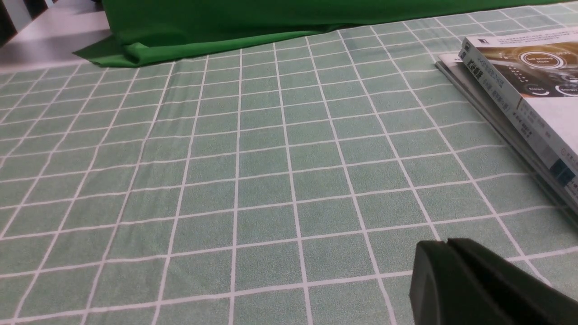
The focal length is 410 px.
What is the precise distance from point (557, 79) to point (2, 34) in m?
0.858

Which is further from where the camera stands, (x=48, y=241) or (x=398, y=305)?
(x=48, y=241)

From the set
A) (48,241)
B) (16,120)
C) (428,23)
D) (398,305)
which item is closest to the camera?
(398,305)

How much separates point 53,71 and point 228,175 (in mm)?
399

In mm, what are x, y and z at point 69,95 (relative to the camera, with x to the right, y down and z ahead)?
(-289, -95, 535)

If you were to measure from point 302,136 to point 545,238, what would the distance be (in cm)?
22.0

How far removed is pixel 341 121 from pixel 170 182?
0.177m

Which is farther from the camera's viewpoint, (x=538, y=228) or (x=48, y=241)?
(x=48, y=241)

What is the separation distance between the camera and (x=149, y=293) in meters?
0.278

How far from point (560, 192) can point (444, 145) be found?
97mm

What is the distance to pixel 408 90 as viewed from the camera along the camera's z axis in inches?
17.45

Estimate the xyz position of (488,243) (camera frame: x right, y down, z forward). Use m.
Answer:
(0.132, 0.051, 0.275)

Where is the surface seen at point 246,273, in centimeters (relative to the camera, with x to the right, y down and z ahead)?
(-3.0, 7.3, 28.2)

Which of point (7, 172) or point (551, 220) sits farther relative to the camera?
point (7, 172)

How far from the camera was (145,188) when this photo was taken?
36.9 cm

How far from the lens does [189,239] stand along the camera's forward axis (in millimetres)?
314

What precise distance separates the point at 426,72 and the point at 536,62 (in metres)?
0.114

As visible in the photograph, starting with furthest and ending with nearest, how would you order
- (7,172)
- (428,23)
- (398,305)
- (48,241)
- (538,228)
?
(428,23), (7,172), (48,241), (538,228), (398,305)

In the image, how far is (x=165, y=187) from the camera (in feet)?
1.206

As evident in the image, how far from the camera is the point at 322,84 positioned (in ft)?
1.586

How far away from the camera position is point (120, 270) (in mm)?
298

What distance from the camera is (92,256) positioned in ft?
1.021

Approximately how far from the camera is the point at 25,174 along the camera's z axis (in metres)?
0.403
